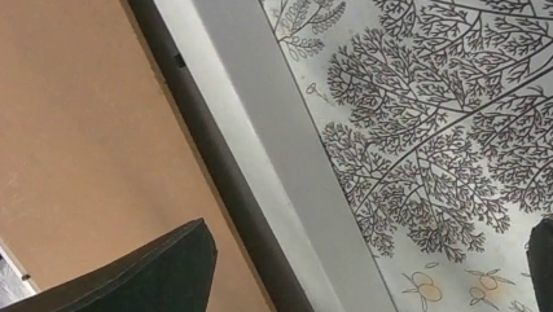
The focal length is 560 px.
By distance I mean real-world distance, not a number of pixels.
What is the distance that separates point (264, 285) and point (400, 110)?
0.386 feet

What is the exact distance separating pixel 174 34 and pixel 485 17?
0.106m

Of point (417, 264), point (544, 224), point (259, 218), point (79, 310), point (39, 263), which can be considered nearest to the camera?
point (79, 310)

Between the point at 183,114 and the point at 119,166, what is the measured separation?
0.224ft

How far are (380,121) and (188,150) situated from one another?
0.081 metres

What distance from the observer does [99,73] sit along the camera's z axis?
0.788ft

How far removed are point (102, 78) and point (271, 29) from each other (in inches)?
3.20

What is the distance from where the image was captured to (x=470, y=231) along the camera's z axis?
0.183 meters

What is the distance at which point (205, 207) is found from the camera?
0.244 m

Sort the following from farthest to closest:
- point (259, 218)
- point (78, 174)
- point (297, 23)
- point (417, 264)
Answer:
point (78, 174) > point (259, 218) > point (417, 264) > point (297, 23)

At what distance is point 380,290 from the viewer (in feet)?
0.768

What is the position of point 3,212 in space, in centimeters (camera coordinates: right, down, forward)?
(-20.7, 4.4, 47.2)

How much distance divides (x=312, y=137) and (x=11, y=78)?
17.7 centimetres

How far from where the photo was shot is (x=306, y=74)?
0.196 m

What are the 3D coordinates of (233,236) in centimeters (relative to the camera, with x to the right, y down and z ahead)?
(-1.7, 3.4, 24.0)

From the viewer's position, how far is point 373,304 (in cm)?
23.3

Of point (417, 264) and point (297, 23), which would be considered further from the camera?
point (417, 264)

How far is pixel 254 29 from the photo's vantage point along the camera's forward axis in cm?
19.6

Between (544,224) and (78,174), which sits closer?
(544,224)

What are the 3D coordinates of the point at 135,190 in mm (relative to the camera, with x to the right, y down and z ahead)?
(-66, 17, 282)

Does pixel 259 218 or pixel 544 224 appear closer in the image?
pixel 544 224

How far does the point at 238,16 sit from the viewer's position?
7.58 inches

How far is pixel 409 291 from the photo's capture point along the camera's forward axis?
0.224 m
